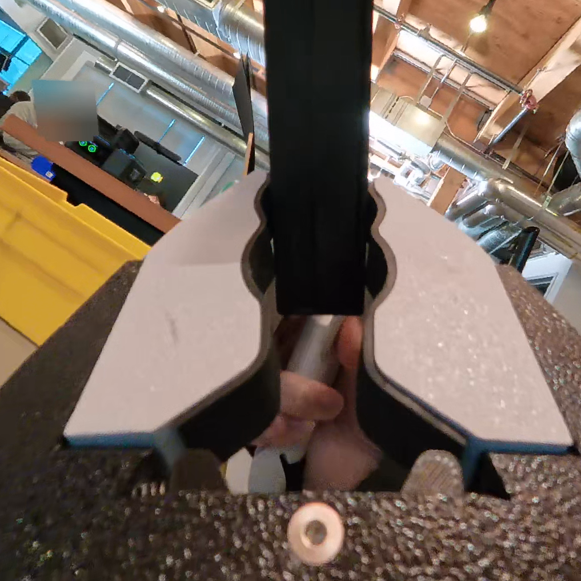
which of the surface at (504, 131) and the surface at (352, 375) does the camera see from farther away Answer: Probably the surface at (504, 131).
How far from the camera would you say the surface at (295, 308) is, in inches? Answer: Depth: 5.1 inches.
How far off is the surface at (537, 128) from whoever took this picture, in inches? Answer: Maybe 153.0 inches.
how much farther is the surface at (511, 24) compared to the surface at (396, 536)
(in inches) Answer: It's 117.3 inches deeper.
What's the range from the camera to the surface at (333, 403), in inches? Answer: Approximately 8.9 inches.
Can you measure the surface at (352, 375) to the surface at (333, 403), in inches? Answer: It comes to 0.7 inches.
The surface at (396, 536) to the surface at (295, 308), how far, in inches? Answer: About 3.1 inches, straight-line.
